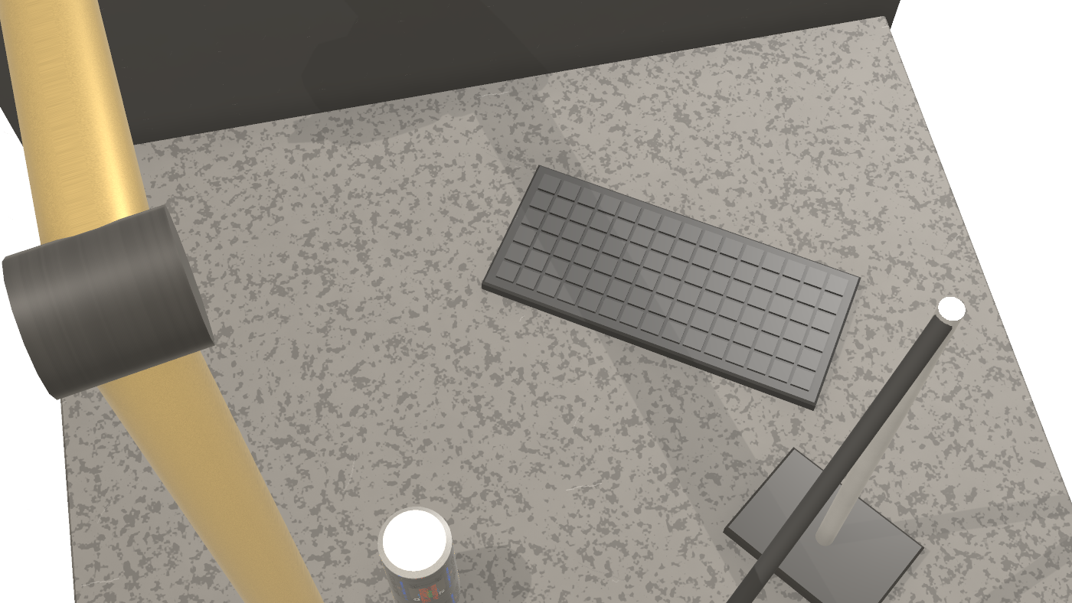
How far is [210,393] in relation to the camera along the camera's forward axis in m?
0.589

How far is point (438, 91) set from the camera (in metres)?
1.393

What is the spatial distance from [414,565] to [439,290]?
0.316 meters

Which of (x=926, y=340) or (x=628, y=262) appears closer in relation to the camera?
(x=926, y=340)

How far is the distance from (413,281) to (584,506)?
0.830 feet

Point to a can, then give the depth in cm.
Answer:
(419, 557), 105.7 cm

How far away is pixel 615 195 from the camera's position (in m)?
1.328

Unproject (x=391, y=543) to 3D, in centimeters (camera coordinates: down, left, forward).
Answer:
(17.2, 10.2, 106.2)

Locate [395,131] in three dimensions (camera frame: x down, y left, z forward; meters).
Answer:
(-0.156, 0.129, 1.376)

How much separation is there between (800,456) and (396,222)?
409 millimetres

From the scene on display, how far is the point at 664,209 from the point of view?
52.06 inches

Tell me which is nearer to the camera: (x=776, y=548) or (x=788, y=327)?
(x=776, y=548)

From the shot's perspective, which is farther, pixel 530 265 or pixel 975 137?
pixel 975 137

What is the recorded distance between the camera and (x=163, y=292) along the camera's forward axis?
49.9 centimetres

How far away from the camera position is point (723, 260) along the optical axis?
51.00 inches

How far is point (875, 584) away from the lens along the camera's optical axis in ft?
3.837

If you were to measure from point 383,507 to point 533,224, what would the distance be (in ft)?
0.924

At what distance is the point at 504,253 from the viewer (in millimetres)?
1302
